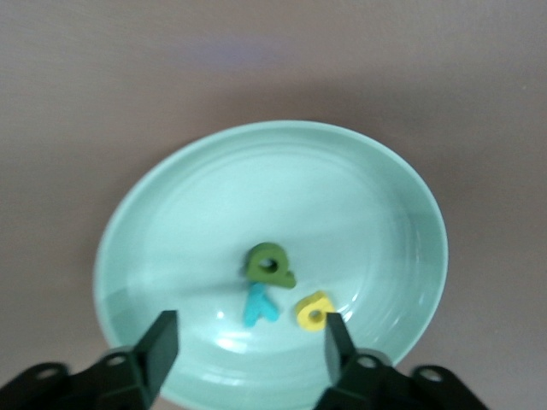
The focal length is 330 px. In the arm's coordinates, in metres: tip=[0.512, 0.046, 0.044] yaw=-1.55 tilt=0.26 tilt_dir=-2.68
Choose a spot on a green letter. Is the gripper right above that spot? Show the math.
Green letter: pixel (269, 265)
Spot straight below the gripper: (249, 281)
Error right in the image: about 0.013 m
Error up in the image: about 0.008 m
Image right, in the arm's axes = (cos(yaw), sin(yaw)) = (cos(-1.55), sin(-1.55)) = (0.021, -1.000)
Image up, in the arm's axes = (-sin(yaw), cos(yaw)) = (1.000, 0.021)
Move = error right * image right + error up * image up = 0.013 * (0.021, -1.000) + 0.008 * (1.000, 0.021) = (0.008, -0.013) m
Target = tip + move = (0.512, 0.046) + (0.008, -0.013) = (0.520, 0.033) m
Length of the move = sqrt(0.008^2 + (-0.013)^2) = 0.015 m
Lined up (within 0.02 m)? 0.015 < 0.02, so yes
